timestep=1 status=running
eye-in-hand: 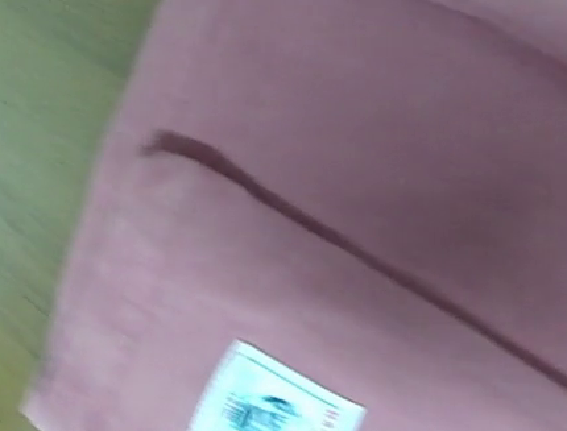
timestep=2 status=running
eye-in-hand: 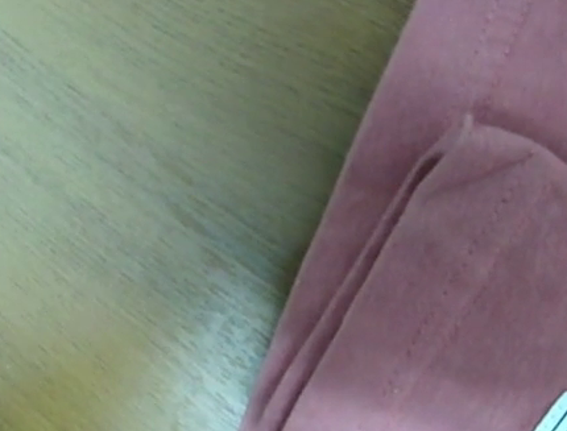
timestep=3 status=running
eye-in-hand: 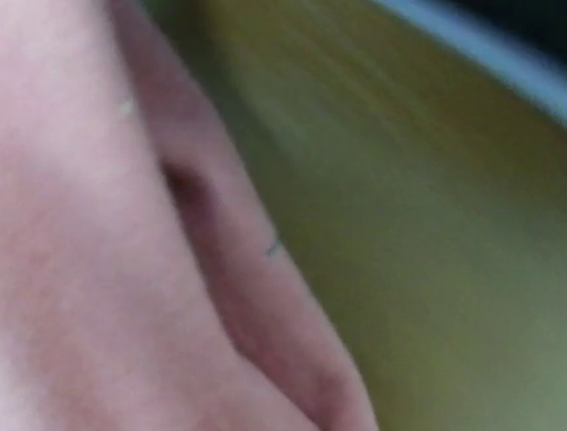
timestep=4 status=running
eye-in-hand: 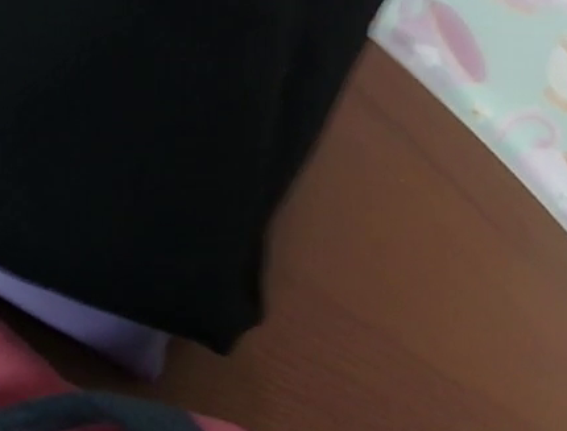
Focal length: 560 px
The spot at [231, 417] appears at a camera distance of 16.5 cm.
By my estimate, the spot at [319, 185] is 21.0 cm from the camera.
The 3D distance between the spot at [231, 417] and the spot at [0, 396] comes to 7.6 cm.
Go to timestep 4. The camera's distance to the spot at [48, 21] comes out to 11.5 cm.
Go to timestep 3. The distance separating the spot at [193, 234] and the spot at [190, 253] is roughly 0.5 cm.
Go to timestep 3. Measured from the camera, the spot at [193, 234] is 9.3 cm away.
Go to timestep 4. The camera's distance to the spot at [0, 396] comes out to 11.3 cm.
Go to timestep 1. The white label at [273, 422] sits 16.4 cm from the camera.
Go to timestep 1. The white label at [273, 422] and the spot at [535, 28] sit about 14.4 cm from each other.
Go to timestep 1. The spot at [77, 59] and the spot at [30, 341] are 10.0 cm apart.
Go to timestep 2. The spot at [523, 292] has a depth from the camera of 11.1 cm.
